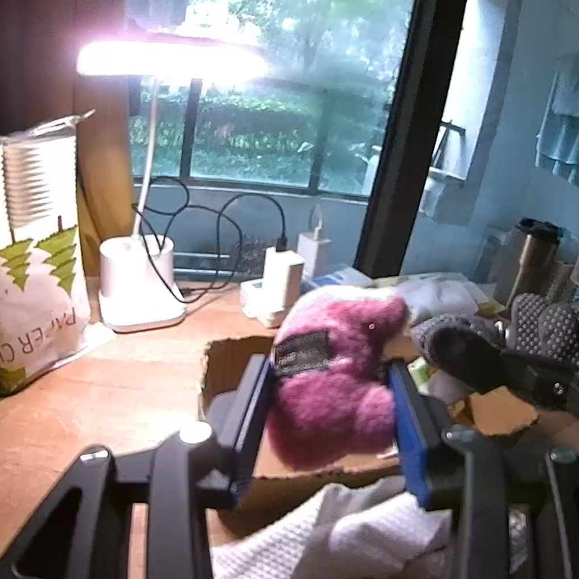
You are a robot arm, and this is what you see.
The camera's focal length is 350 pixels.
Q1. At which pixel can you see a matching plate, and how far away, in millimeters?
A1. This image doesn't seem to have a matching plate in it.

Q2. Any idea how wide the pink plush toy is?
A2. 36 millimetres

